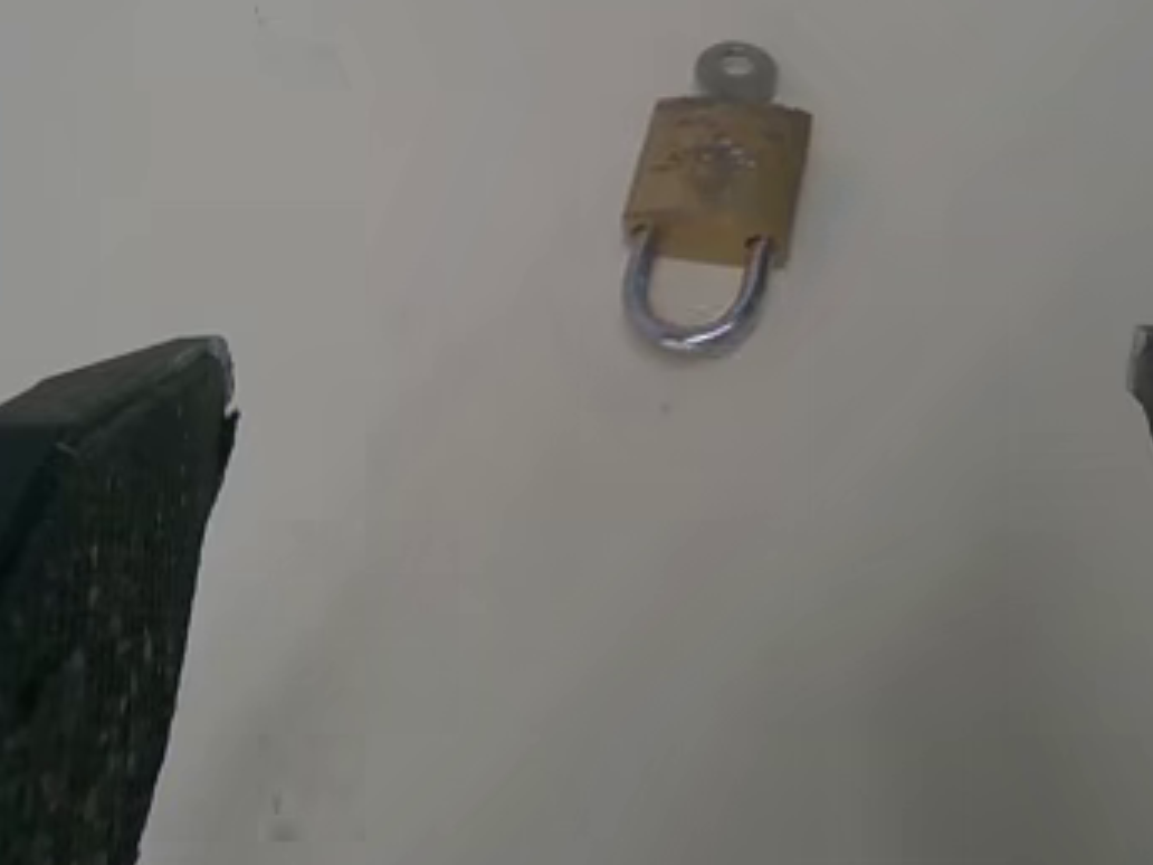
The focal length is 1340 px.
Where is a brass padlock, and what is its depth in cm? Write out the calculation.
Position in the image: (725, 152)
Opposite edges: (636, 180), (792, 219)
Apparent size = √((792 − 636)² + (219 − 180)²) = 161 px
Real size ≈ 2.3 cm
Depth = focal length × real size ÷ apparent size = 1340 × 2.3 ÷ 161 = 19.1 cm
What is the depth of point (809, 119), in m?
0.195
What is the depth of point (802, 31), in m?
0.213
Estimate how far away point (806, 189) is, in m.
0.195
